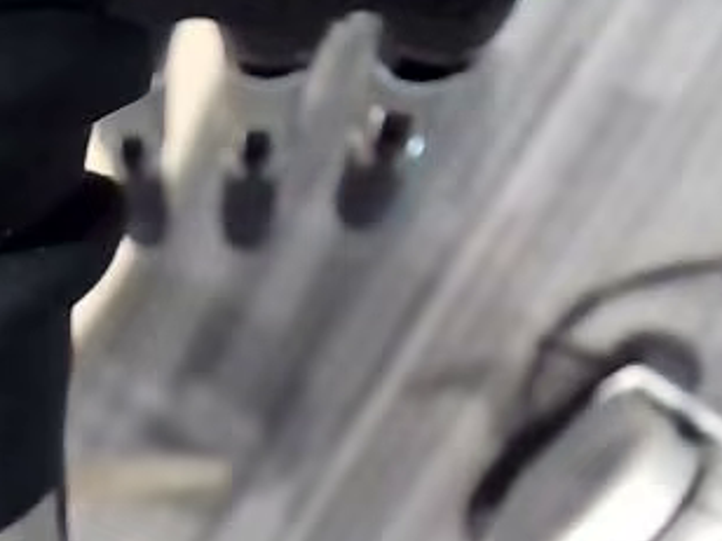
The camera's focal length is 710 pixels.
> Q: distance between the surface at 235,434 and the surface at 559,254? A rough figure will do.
31 cm
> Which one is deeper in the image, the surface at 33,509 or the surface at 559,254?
the surface at 559,254
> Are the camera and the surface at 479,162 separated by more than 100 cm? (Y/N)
N
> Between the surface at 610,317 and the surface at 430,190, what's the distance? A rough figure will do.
17 cm
